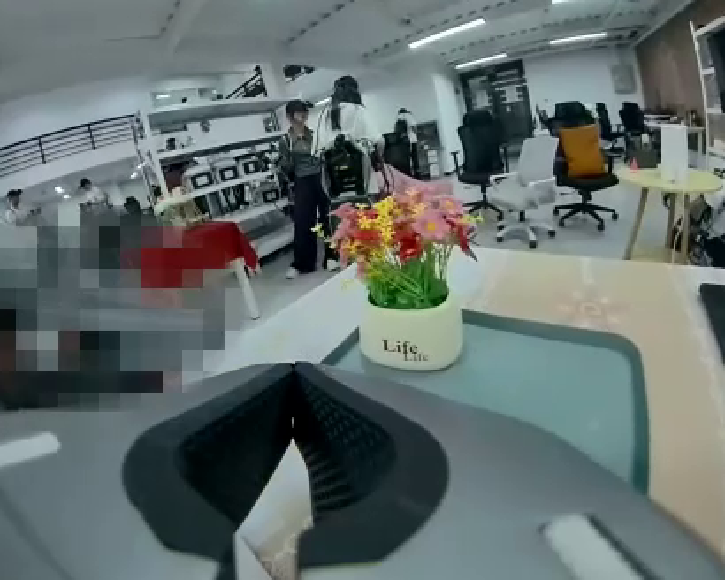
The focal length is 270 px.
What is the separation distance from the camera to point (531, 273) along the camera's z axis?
0.455 metres

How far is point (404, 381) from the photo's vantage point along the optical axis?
12.29 inches

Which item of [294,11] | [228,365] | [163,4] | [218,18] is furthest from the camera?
[294,11]

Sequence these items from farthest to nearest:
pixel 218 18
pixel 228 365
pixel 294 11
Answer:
1. pixel 294 11
2. pixel 218 18
3. pixel 228 365

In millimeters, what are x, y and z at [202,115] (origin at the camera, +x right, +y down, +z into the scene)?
(-1641, -1814, 2075)

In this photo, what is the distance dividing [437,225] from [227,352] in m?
0.356

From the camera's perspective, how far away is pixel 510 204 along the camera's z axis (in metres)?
2.162

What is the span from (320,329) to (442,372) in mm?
194

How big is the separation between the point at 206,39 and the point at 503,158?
3935mm

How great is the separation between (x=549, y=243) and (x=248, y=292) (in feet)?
8.228

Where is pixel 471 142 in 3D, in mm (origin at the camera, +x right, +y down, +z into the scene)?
(1377, -1683, 2876)

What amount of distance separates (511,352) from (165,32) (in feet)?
12.219

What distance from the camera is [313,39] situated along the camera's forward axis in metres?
2.930

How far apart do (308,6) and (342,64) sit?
1956mm

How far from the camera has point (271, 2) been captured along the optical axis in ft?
5.751

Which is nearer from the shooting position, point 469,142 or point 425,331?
point 425,331

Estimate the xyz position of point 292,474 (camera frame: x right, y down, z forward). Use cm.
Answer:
(-5.6, 17.5, 22.8)

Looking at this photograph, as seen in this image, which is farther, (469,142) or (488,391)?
(469,142)

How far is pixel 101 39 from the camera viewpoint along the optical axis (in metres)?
1.071

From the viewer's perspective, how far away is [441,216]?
0.253 metres

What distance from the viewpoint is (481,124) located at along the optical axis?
2745 mm

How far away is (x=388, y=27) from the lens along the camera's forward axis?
3077 millimetres

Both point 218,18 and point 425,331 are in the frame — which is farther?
point 218,18
